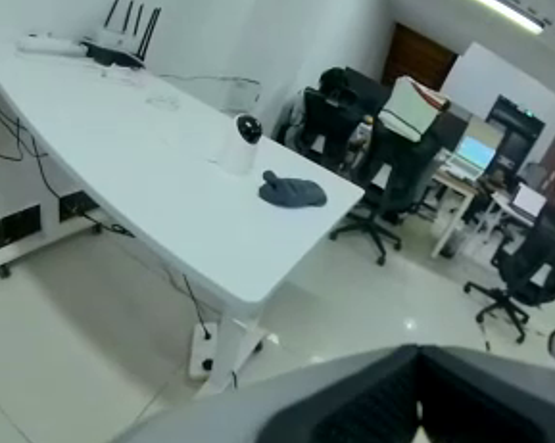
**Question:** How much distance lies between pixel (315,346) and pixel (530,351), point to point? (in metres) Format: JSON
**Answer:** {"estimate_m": 1.604}

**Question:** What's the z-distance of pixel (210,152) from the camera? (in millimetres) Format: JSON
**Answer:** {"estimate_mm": 659}

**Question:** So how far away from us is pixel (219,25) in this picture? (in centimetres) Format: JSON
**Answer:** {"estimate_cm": 140.0}

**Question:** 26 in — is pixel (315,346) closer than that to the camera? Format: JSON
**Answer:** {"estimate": false}

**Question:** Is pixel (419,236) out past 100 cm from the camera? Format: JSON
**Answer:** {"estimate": true}

